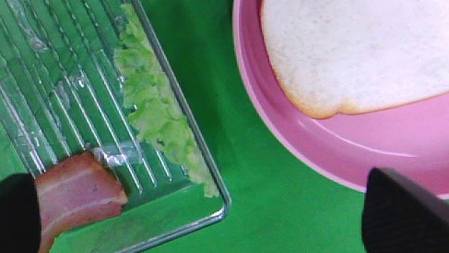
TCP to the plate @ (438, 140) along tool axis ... 14.7 centimetres.
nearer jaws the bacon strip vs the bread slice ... The bread slice.
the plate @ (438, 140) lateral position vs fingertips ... Right by 14.8 centimetres.
